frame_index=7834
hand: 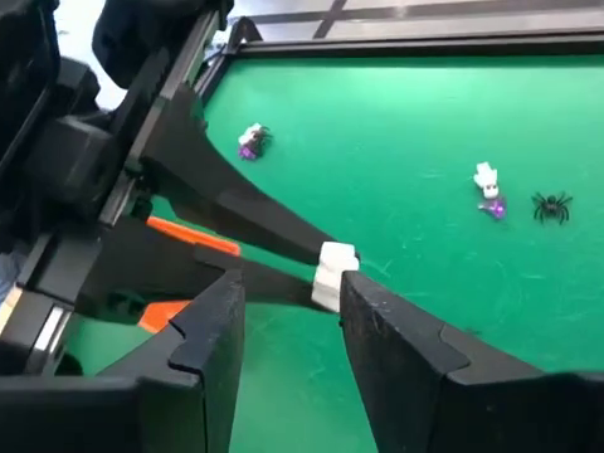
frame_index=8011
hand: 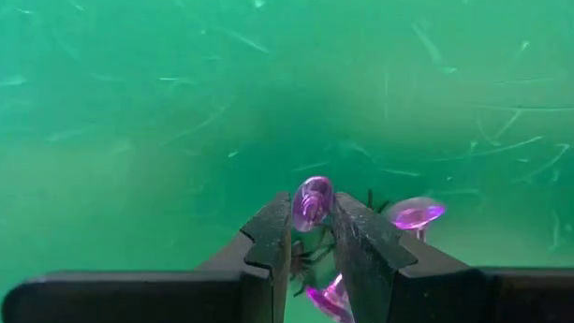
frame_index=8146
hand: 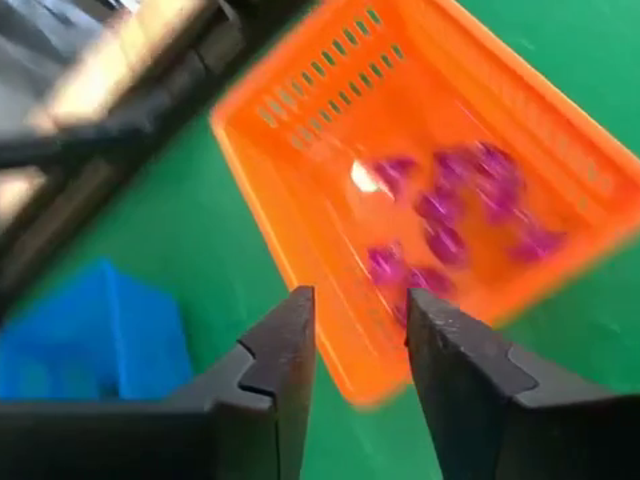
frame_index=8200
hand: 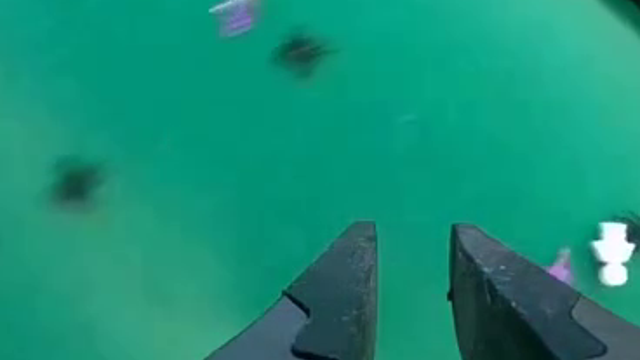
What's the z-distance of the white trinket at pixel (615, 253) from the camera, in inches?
roughly 12.2 inches
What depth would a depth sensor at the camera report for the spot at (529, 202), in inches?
roughly 12.5 inches
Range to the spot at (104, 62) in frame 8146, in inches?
roughly 16.4 inches
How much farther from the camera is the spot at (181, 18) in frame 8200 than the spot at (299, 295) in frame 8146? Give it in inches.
9.2 inches
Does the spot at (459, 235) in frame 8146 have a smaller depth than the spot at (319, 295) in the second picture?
no
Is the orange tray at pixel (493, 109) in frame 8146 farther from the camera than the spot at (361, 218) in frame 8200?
no
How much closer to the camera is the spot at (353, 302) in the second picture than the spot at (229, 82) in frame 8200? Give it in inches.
9.6 inches
